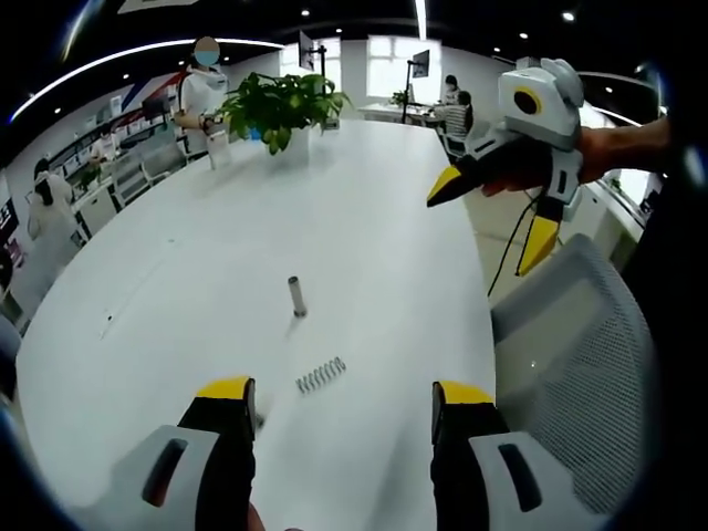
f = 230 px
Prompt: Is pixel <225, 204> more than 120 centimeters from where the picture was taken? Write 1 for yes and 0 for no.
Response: 0

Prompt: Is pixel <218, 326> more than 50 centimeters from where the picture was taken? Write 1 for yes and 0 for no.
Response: 0

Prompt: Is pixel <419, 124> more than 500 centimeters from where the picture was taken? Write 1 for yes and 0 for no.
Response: 0

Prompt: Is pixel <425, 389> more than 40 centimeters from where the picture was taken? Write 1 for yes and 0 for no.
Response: 0

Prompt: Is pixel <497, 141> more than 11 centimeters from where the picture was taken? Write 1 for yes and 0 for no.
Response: 1

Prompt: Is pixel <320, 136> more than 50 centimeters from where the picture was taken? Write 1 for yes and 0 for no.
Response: 1

